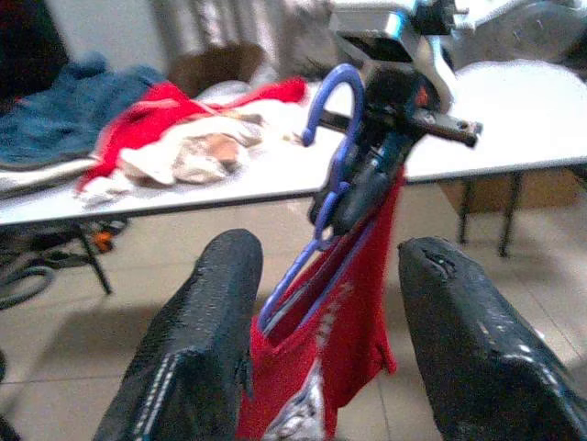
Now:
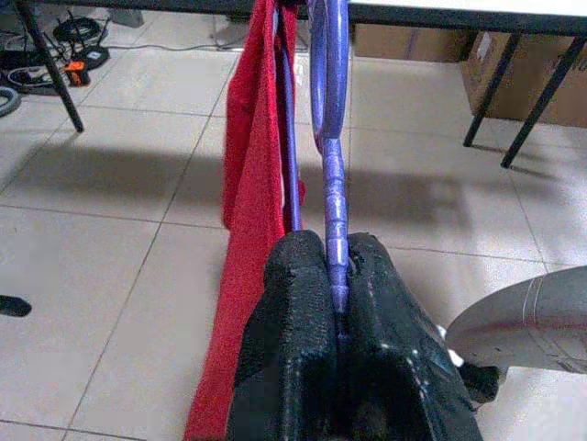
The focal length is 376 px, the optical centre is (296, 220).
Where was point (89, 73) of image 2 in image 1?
[113, 239]
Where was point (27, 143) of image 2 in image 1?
[62, 314]
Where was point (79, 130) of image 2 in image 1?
[107, 293]
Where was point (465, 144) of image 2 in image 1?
[458, 241]
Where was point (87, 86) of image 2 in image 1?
[112, 251]
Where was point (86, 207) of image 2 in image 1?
[120, 367]
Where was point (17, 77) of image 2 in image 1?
[52, 256]
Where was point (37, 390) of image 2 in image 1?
out of view
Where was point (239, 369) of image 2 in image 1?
on the gripper
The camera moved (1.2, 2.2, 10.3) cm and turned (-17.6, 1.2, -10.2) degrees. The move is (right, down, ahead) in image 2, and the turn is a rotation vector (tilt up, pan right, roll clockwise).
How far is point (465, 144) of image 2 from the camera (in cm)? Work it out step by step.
In image 1: (458, 241)
Lens distortion: small
With the camera's turn undone = (458, 241) rotated by (17.6, -1.2, 10.2) degrees = (456, 153)
Shift in x = 456 - 465 = -9 px, too small to triangulate
Estimated depth ≈ 132.5 cm
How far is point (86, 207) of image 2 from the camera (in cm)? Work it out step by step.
In image 1: (120, 367)
Lens distortion: small
With the camera's turn undone = (120, 367) rotated by (17.6, -1.2, 10.2) degrees = (108, 214)
Shift in x = 108 - 86 = 22 px
Pixels from centre = 108 - 296 = -188 px
Depth = (focal length × move right - pixels from centre × move ahead) / shift = (376 × 1.2 - (-188) × 10.3) / 22 = (451.2 - (-1936.4)) / 22 = 2387.6 / 22 = 108.5 cm
